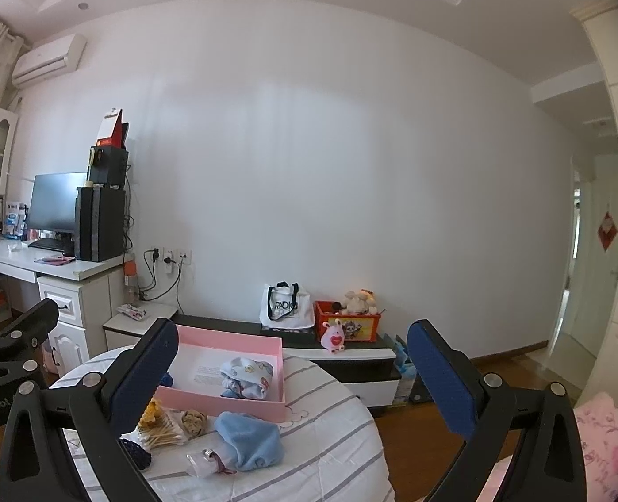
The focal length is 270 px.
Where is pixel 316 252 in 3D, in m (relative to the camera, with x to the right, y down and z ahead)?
(0.045, 0.007, 1.552)

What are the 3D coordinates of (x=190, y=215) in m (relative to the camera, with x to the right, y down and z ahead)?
(-0.664, -0.197, 1.420)

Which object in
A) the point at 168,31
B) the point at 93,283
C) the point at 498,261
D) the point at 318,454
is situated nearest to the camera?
the point at 318,454

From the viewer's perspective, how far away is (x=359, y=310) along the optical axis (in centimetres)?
144.1

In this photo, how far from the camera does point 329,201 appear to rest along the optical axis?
1525 mm

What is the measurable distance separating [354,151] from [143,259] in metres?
1.397

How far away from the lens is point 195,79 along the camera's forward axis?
1.310 metres

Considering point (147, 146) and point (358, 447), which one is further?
point (147, 146)

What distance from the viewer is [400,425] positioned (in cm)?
121.9

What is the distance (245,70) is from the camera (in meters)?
1.349

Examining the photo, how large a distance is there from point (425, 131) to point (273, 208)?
3.675 ft

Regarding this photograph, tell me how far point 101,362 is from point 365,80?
6.097ft

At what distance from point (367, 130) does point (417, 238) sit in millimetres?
737

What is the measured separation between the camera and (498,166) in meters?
1.686

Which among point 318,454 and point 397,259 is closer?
point 318,454

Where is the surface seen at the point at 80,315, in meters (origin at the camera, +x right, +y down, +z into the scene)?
(-0.988, 0.292, 0.859)

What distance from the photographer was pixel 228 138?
139.7 centimetres

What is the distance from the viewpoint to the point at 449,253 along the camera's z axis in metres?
1.691

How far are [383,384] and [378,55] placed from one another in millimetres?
2022

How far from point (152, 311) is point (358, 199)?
1.338 metres

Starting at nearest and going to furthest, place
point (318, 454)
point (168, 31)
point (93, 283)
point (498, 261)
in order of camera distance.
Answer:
point (318, 454) → point (93, 283) → point (168, 31) → point (498, 261)

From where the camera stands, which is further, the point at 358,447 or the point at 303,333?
the point at 303,333

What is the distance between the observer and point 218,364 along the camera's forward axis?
20.74 inches
